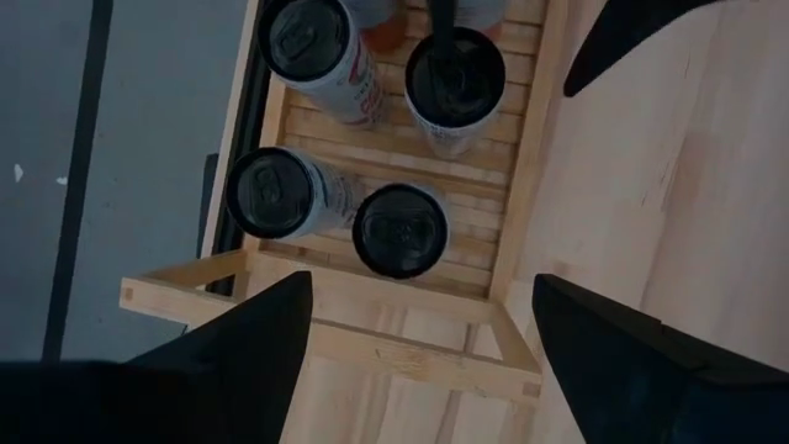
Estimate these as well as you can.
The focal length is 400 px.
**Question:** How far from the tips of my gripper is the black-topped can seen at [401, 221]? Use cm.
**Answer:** 12.0 centimeters

